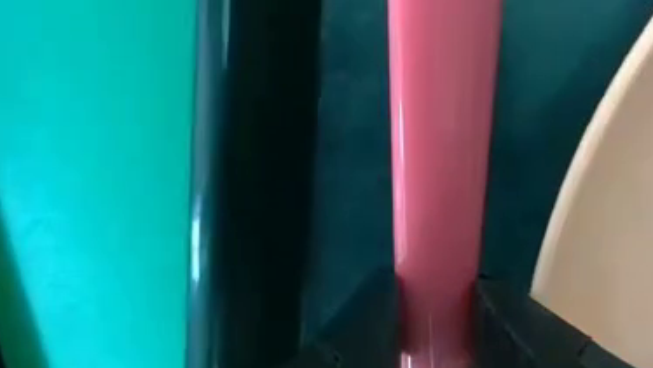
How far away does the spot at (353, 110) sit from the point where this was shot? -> In camera coordinates, the spot at (353, 110) has a depth of 12.4 cm.
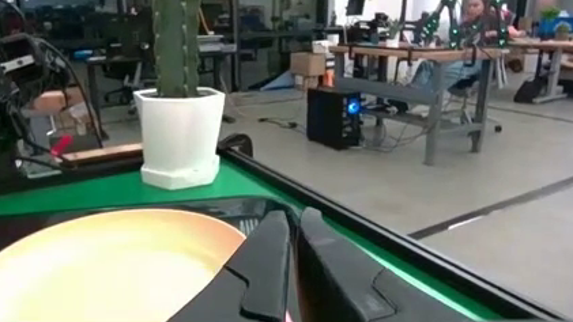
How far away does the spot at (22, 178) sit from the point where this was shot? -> In camera coordinates, the spot at (22, 178) has a depth of 65.3 cm.
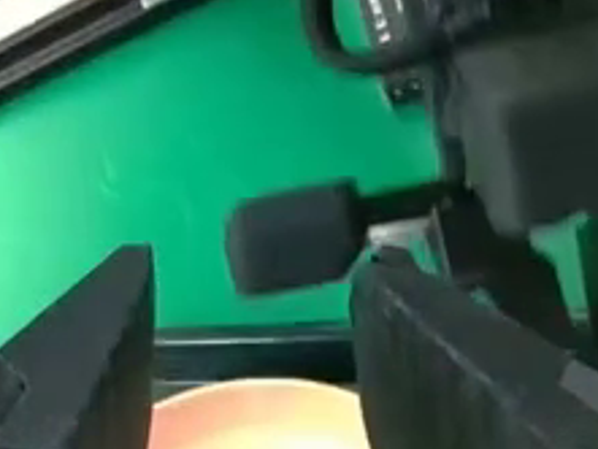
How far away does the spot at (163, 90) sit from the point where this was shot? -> In camera coordinates, the spot at (163, 90) has a depth of 65.3 cm.
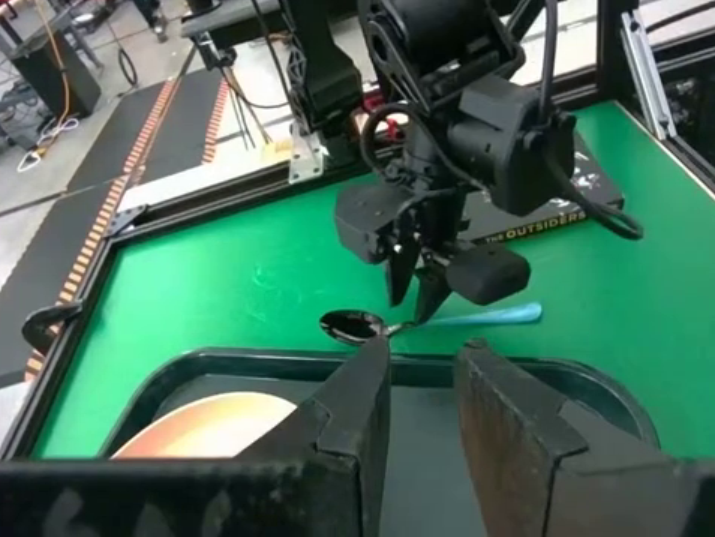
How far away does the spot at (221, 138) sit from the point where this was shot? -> In camera coordinates, the spot at (221, 138) has a depth of 330.0 cm.
